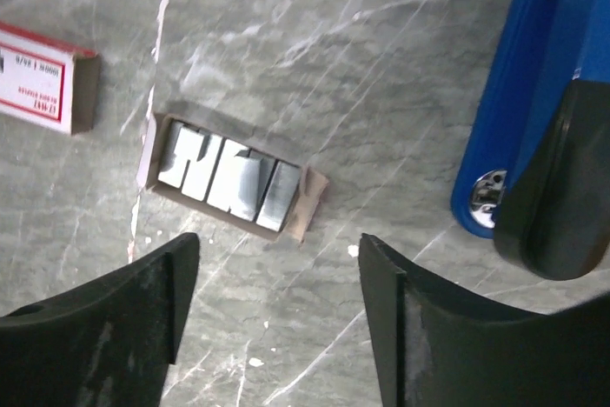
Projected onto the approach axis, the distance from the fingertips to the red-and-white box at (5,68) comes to 7 centimetres.
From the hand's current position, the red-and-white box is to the left.
